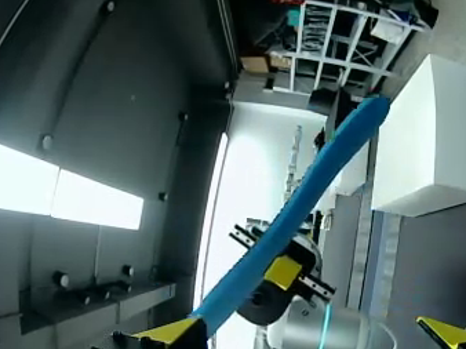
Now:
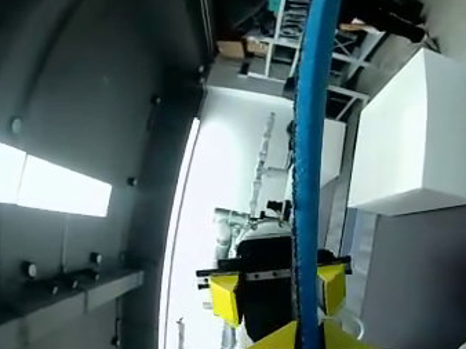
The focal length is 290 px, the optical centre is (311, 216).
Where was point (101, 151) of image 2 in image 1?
[131, 166]
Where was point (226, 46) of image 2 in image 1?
[250, 61]
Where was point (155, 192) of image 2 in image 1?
[186, 207]
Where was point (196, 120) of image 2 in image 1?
[224, 135]
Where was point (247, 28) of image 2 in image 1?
[269, 43]
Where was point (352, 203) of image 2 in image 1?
[375, 205]
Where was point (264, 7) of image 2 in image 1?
[284, 22]
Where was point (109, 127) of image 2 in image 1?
[139, 144]
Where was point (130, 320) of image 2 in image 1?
hidden
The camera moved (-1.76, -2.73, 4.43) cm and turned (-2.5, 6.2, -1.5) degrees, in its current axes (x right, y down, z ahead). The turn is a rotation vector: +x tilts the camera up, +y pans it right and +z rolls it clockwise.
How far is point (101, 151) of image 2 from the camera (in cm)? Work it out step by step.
Same point in image 1: (131, 166)
Lens distortion: too large to triangulate
Depth ≈ 303.1 cm
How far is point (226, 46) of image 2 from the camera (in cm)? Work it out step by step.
Same point in image 1: (250, 61)
Lens distortion: too large to triangulate
Depth ≈ 406.5 cm
